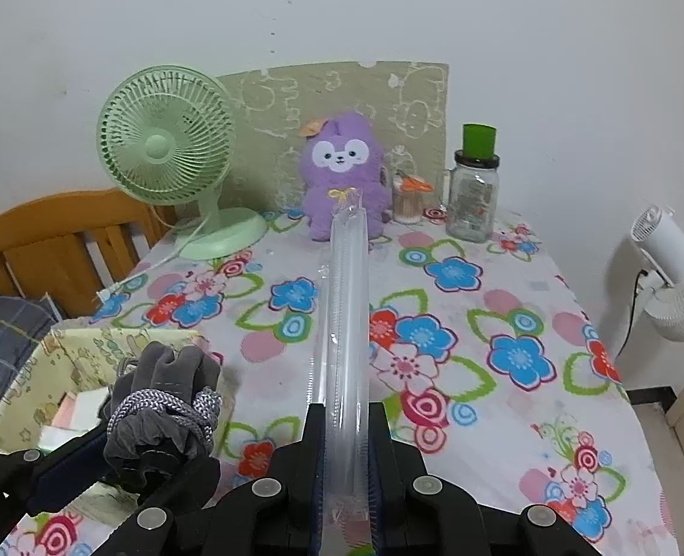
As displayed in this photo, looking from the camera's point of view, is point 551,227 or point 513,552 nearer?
point 513,552

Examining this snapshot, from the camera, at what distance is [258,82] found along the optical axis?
59.4cm

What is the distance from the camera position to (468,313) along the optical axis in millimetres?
427

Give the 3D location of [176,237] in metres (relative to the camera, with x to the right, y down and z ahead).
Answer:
(-0.320, -0.084, 0.664)

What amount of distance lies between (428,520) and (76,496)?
0.379 ft

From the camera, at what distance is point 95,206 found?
27.27 inches

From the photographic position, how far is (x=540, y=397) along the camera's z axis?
314 mm

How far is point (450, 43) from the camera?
1.726 ft

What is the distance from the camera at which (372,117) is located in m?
0.620

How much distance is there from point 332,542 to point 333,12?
0.714 m

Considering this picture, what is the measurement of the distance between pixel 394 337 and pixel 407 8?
0.542 meters

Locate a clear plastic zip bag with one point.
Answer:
(345, 319)

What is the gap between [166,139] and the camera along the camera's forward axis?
0.428m

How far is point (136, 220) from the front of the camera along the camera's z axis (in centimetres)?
70.9

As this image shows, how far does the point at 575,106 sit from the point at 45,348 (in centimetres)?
88.6

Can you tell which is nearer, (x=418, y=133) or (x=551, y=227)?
(x=418, y=133)

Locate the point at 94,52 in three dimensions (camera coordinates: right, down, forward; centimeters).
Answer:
(-50.5, -48.8, 53.0)

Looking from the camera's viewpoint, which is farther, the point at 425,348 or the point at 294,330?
the point at 294,330
